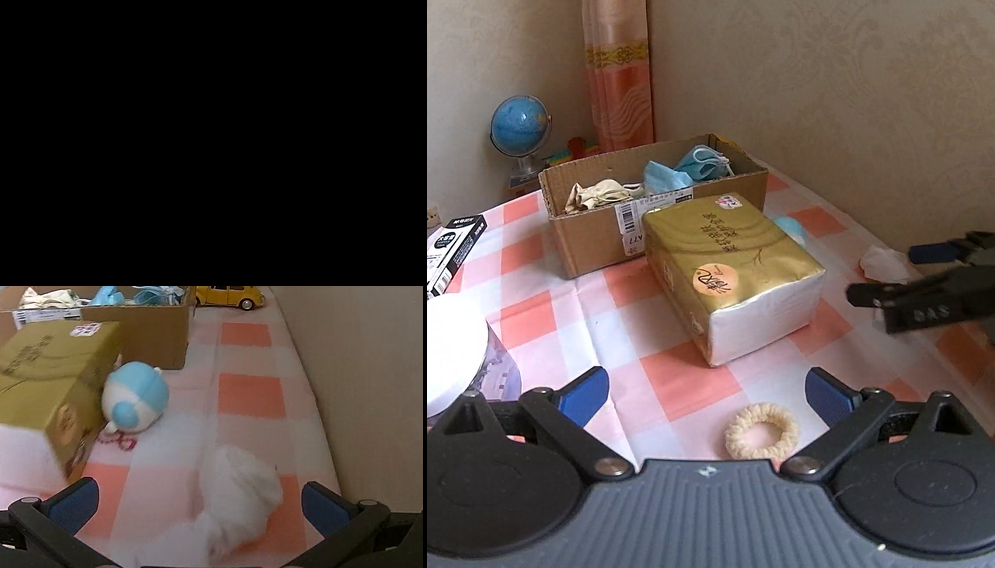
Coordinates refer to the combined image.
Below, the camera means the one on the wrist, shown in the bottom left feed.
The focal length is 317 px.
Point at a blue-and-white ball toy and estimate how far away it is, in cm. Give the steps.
Pixel: (136, 396)
Edges: (105, 416), (164, 378)
Span in pixels = √((164 − 105)² + (416 − 378)²) = 70 px
True span ≈ 4.8 cm
Depth = focal length × true span / span in pixels = 317 × 4.8 / 70 = 21.7 cm
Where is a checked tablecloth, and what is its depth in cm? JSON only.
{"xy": [246, 393], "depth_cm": 26.4}
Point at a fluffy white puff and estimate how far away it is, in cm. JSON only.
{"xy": [235, 499], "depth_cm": 13.9}
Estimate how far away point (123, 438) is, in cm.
22.3
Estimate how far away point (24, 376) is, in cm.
17.7
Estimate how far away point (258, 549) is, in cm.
15.8
